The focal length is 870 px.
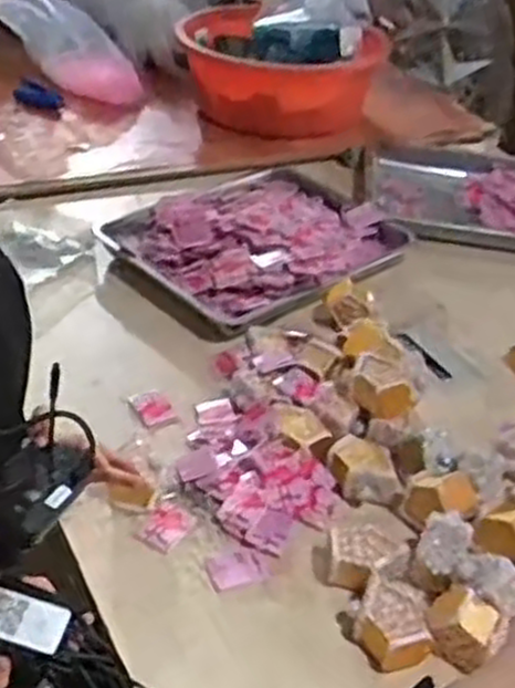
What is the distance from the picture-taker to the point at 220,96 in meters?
1.69

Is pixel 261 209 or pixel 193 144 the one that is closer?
pixel 261 209

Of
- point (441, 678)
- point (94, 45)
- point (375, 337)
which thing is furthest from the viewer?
point (94, 45)

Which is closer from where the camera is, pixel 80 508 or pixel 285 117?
pixel 80 508

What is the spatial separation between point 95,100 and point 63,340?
763 mm

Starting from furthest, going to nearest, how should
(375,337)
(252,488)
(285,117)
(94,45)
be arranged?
(94,45), (285,117), (375,337), (252,488)

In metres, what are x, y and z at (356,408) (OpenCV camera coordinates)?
(0.123, 0.081, 1.088)

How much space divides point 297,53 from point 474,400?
0.96m

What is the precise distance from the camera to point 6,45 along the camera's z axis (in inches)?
86.07

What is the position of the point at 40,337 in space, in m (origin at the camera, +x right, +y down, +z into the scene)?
(-0.304, -0.008, 1.222)

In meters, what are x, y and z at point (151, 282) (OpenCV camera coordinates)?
(-0.157, -0.090, 1.305)

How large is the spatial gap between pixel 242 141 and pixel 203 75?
174 millimetres

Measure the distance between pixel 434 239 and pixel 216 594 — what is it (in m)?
0.80

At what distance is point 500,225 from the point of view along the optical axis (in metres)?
1.64

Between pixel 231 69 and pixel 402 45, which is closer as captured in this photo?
pixel 231 69

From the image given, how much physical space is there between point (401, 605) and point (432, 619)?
0.03 metres

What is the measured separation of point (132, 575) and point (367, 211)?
80.5cm

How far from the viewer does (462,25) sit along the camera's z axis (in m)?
2.29

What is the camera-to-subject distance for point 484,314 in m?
1.43

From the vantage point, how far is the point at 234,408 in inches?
43.52

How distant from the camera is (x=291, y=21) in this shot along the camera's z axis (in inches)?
73.87

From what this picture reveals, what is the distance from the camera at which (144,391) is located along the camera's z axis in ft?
3.74

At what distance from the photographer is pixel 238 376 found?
1130mm
